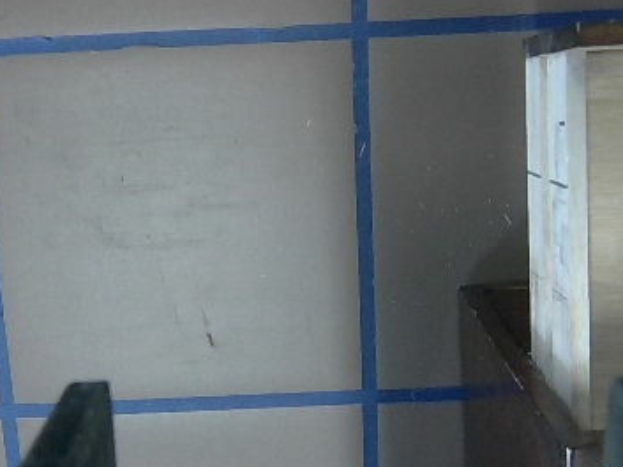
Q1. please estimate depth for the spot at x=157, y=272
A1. About 0.520 m from the camera.

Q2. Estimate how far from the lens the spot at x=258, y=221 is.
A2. Depth: 0.513 m.

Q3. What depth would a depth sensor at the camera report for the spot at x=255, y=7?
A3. Roughly 0.483 m.

